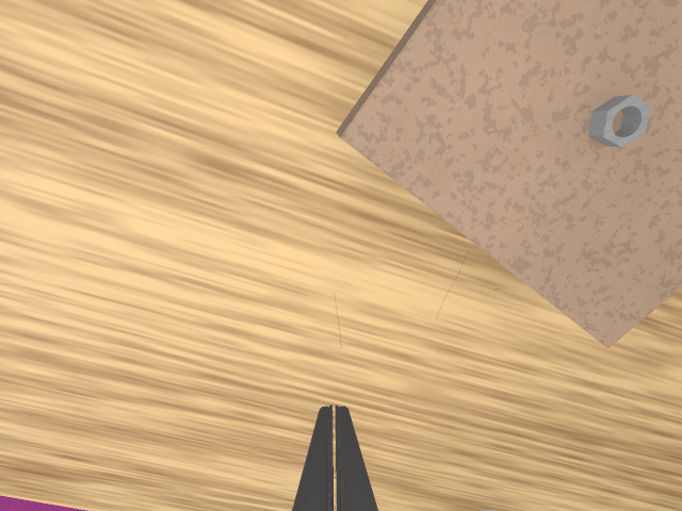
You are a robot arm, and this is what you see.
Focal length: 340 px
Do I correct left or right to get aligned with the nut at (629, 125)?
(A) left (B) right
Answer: (B)
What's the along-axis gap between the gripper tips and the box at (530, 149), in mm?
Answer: 31 millimeters.
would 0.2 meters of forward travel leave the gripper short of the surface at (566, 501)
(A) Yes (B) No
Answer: (B)
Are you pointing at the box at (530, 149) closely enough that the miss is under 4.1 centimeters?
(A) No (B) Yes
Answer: (A)
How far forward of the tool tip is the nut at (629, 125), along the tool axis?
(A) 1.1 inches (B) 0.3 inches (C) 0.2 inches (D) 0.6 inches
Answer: (A)
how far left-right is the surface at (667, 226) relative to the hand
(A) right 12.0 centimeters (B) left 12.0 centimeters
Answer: (A)
